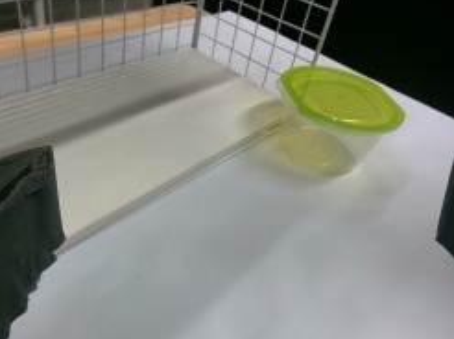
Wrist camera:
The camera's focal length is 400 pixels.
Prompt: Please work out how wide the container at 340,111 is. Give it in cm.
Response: About 9.6 cm

